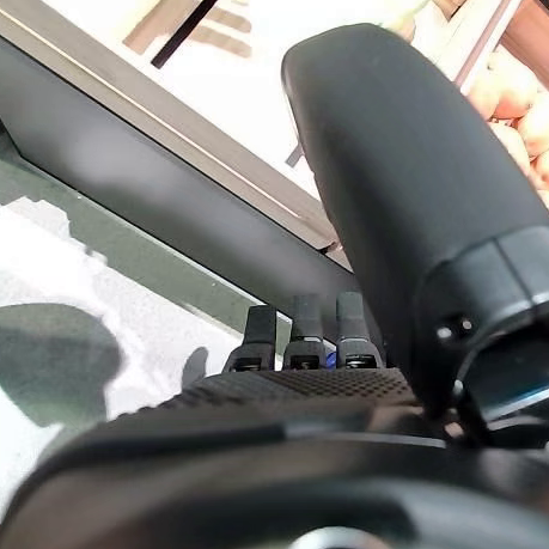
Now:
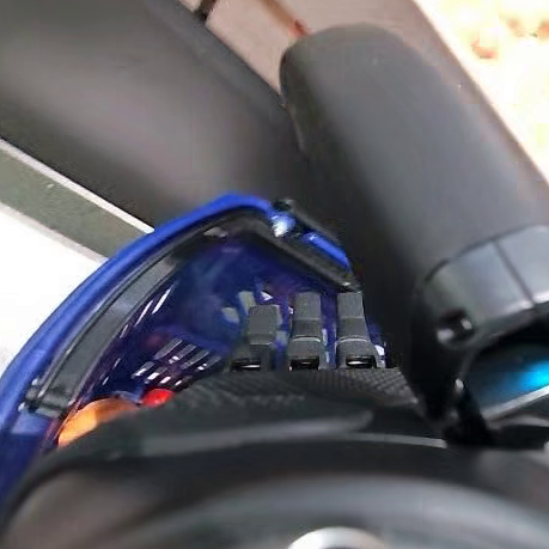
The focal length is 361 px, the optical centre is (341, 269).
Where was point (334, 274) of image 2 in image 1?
hidden
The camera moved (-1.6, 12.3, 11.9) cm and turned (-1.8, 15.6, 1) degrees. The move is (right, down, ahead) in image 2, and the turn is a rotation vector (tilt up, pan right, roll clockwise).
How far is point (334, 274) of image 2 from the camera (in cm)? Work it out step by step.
In image 1: hidden, so can't triangulate
Depth by eye ≈ 25.9 cm
